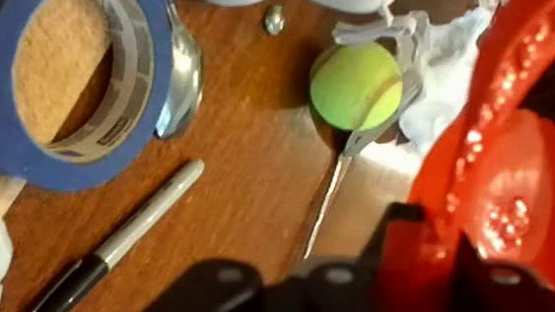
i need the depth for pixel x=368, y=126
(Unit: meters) 0.504m
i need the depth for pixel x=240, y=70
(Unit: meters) 0.442m
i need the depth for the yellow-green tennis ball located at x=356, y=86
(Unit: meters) 0.483m
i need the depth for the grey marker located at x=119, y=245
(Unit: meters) 0.380m
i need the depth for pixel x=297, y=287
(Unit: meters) 0.130m
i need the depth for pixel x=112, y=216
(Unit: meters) 0.384m
